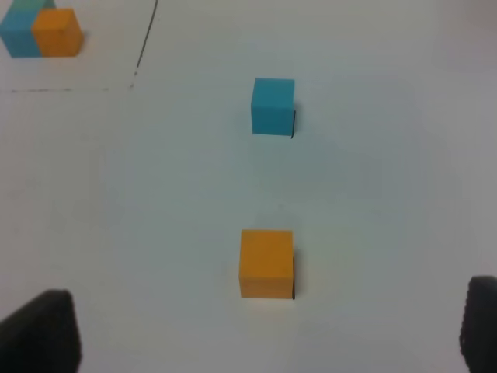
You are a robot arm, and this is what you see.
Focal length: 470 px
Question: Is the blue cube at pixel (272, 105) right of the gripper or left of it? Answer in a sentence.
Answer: To line up with the blue cube at pixel (272, 105), the gripper must shift right.

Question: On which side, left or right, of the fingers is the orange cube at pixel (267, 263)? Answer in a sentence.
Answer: Measured against the claw, the orange cube at pixel (267, 263) lies right.

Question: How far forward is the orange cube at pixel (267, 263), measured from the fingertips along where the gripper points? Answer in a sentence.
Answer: The axial distance from the jaws to the orange cube at pixel (267, 263) is 209mm.

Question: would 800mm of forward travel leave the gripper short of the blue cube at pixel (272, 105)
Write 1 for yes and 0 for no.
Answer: 0

